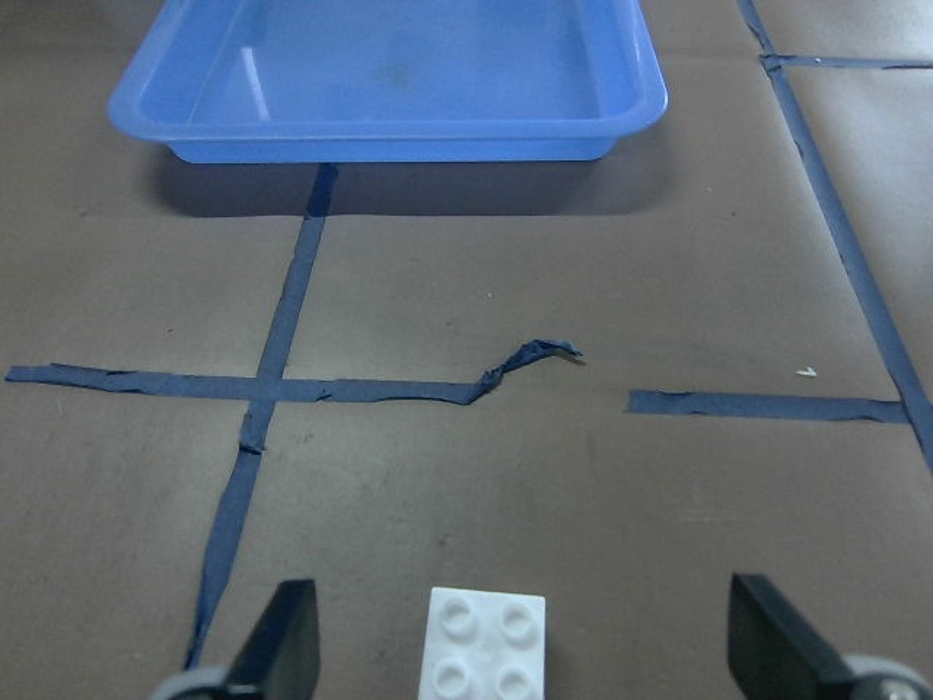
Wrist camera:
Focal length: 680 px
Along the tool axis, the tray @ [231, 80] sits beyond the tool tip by 0.246 m.
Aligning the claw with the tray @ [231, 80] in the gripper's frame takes 0.148 m to the left and 0.185 m up.
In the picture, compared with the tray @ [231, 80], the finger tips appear lower.
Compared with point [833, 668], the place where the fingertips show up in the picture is higher.
